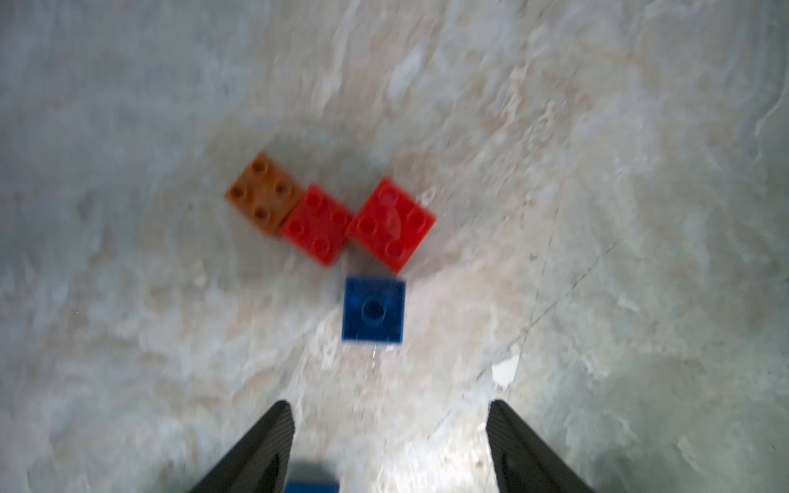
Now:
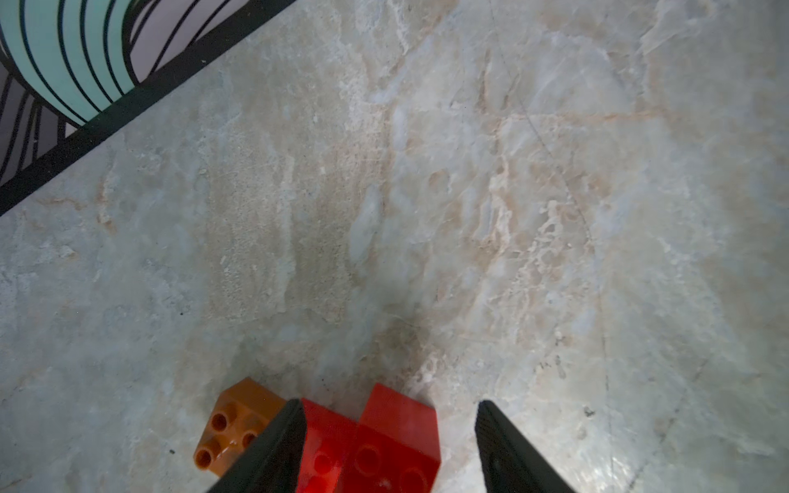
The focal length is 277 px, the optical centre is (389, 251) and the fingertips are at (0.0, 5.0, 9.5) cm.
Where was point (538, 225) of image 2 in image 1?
[536, 115]
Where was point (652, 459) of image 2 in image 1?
[564, 298]
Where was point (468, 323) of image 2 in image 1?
[466, 171]
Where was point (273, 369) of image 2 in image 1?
[299, 163]
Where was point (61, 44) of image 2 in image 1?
out of view
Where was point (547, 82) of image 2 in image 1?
[574, 12]
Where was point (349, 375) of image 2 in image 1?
[363, 185]
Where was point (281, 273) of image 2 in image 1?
[326, 86]
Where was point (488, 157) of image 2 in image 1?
[516, 52]
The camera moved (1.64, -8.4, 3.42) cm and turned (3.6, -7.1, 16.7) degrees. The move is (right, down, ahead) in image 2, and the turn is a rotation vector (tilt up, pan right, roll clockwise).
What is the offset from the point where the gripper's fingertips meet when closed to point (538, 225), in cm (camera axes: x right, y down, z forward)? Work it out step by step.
Same point in image 1: (536, 115)
Lens distortion: small
With the camera's turn undone = (536, 115) rotated by (-3.6, 7.1, -16.7) degrees = (531, 85)
Shift in y = 85 − 225 = -140 px
Pixels from centre = 85 − 251 = -166 px
Depth = (focal length × move down − pixels from centre × move ahead) ÷ shift = (277 × (-8.4) − (-166) × 3.42) ÷ (-140) = (-2326.8 − (-567.72)) ÷ (-140) = -1759.08 ÷ (-140) = 12.6 cm
Right of the camera = (x − centre x) × depth ÷ focal length = (538 − 389) × 12.6 ÷ 277 = 6.8 cm
Down from the camera = (y − centre y) × depth ÷ focal length = (225 − 251) × 12.6 ÷ 277 = -1.2 cm
Offset = (right, down, depth) − fingertips = (6.8, -1.2, 12.6) − (0.0, 5.0, 9.5) = (6.8, -6.2, 3.1) cm
Between the fingers? no
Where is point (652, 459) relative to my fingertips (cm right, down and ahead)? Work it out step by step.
Same point in image 1: (564, 298)
Lens distortion: small
With the camera's turn undone = (564, 298) rotated by (-3.6, 7.1, -16.7) degrees = (627, 258)
Shift in y = 258 − 459 = -201 px
Pixels from centre = 258 − 251 = 7 px
Depth = (focal length × move down − pixels from centre × move ahead) ÷ shift = (277 × (-8.4) − 7 × 3.42) ÷ (-201) = (-2326.8 − 23.94) ÷ (-201) = -2350.74 ÷ (-201) = 11.7 cm
Right of the camera ≈ 11.2 cm
Down from the camera ≈ 8.3 cm
Offset = (right, down, depth) − fingertips = (11.2, 8.3, 11.7) − (0.0, 5.0, 9.5) = (11.2, 3.3, 2.2) cm
Between the fingers? no
